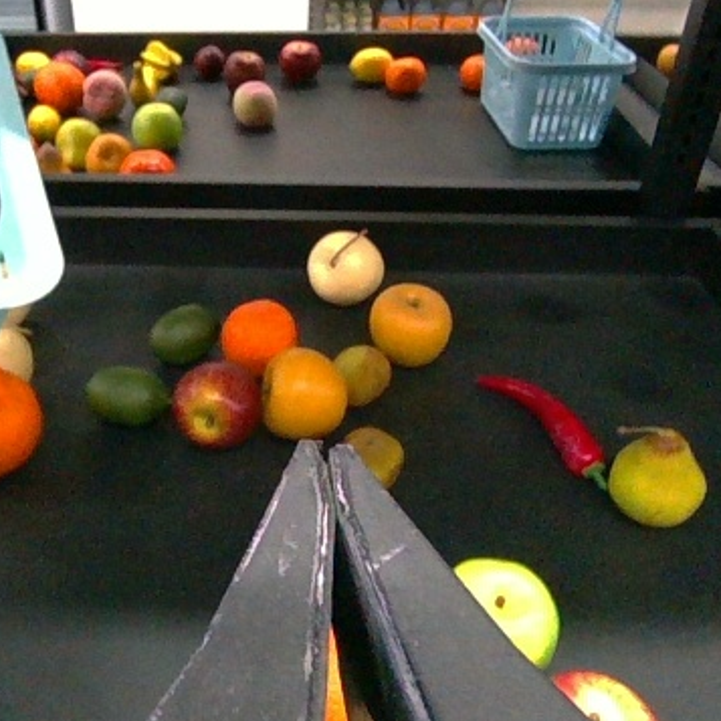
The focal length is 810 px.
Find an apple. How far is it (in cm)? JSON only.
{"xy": [217, 400], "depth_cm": 71.6}
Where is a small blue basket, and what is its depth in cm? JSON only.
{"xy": [554, 71], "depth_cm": 134.8}
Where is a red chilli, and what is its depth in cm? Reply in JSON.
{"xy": [564, 427], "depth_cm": 74.0}
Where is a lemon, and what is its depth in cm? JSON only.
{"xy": [657, 479], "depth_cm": 64.4}
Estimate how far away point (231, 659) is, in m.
0.065
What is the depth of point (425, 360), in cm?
84.3
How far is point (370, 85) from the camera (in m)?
1.736
